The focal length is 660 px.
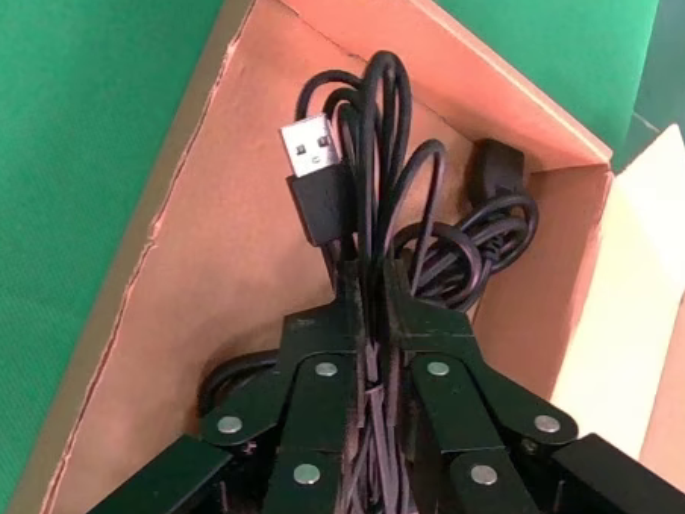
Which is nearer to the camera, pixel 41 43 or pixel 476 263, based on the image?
pixel 41 43

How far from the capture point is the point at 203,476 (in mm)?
90

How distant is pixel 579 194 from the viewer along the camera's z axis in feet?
1.008

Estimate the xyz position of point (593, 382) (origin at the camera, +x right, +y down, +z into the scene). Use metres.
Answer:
(0.134, 0.068, 0.353)

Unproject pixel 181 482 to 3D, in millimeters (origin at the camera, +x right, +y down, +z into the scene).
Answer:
(-22, 31, 89)

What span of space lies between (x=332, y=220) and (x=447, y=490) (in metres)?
0.079

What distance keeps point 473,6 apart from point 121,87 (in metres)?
0.178

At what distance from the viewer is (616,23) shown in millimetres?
385

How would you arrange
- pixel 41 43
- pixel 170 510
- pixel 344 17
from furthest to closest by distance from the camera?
pixel 344 17, pixel 41 43, pixel 170 510

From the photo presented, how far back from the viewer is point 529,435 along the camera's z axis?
0.098 metres

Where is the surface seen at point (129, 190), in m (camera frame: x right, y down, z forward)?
(-0.075, -0.023, 0.232)

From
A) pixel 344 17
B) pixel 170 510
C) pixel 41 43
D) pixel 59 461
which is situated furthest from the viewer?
pixel 344 17

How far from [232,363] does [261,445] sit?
0.148m

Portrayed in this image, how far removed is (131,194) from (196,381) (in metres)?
0.072

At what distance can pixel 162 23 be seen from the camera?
0.780 feet

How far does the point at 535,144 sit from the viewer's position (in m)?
0.304

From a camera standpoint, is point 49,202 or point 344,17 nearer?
point 49,202

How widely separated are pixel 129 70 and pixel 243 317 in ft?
0.322

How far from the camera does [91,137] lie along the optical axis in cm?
22.5

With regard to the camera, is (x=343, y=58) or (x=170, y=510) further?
(x=343, y=58)

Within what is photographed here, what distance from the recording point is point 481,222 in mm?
295

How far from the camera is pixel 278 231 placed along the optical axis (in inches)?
10.33

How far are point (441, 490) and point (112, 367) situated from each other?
0.536 feet
